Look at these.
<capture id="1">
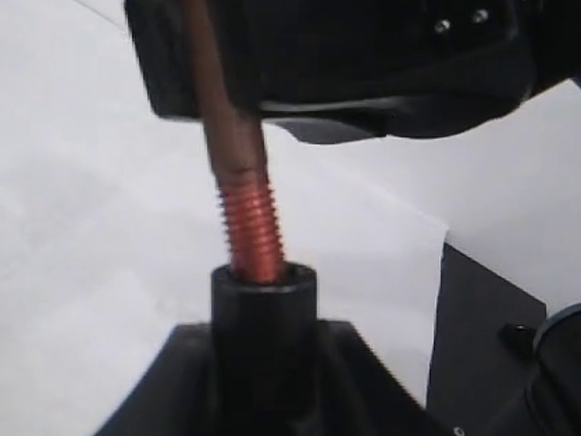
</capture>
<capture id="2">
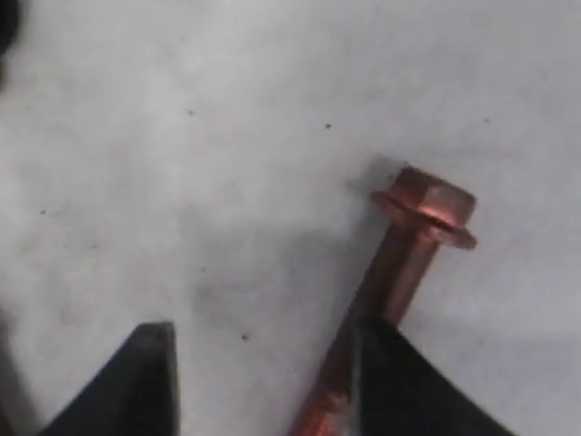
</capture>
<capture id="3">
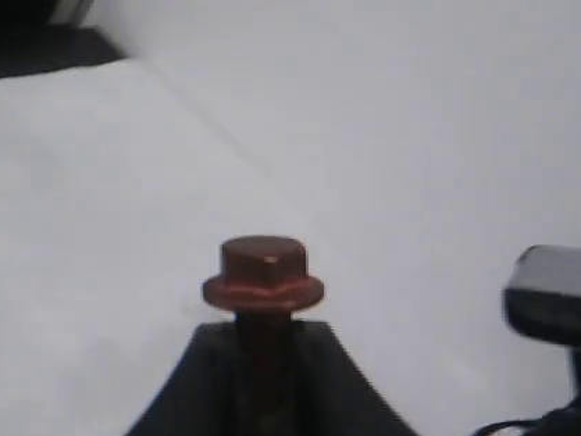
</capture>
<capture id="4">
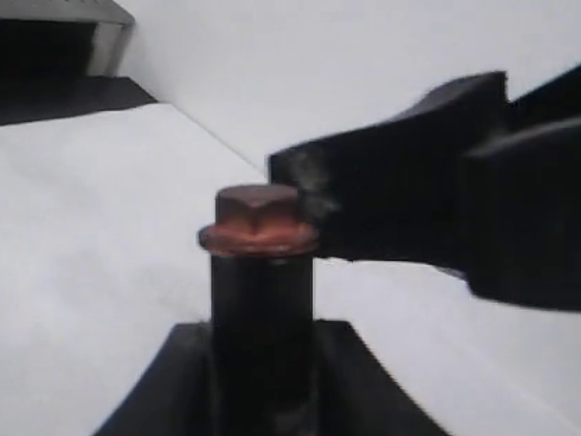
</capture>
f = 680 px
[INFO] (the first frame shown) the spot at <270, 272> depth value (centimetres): 11.0
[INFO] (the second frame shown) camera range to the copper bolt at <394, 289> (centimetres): 13.4
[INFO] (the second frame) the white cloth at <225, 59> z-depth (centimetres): 14.4
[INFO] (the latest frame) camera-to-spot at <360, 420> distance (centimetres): 8.5
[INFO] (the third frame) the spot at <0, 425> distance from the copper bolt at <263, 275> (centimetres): 29.3
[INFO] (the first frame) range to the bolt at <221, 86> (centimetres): 11.0
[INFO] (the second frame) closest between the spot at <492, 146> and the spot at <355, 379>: spot at <355, 379>
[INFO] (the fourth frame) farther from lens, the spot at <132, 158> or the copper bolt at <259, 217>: spot at <132, 158>
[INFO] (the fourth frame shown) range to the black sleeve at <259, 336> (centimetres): 10.7
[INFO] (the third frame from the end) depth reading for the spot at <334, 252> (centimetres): 14.5
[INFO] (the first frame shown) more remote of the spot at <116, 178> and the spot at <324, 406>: spot at <116, 178>
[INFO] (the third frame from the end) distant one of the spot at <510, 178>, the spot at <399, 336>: spot at <510, 178>
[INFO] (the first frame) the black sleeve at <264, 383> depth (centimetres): 10.7
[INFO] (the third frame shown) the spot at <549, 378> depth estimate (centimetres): 59.8
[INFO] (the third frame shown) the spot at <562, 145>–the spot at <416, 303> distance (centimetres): 19.5
